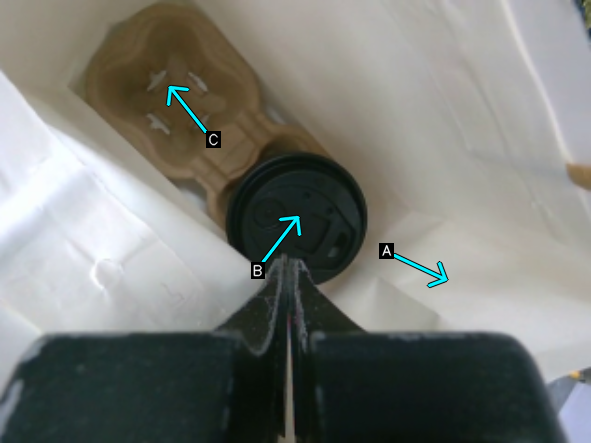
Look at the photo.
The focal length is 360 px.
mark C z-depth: 28.0 cm
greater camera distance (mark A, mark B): mark B
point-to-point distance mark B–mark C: 15.7 cm
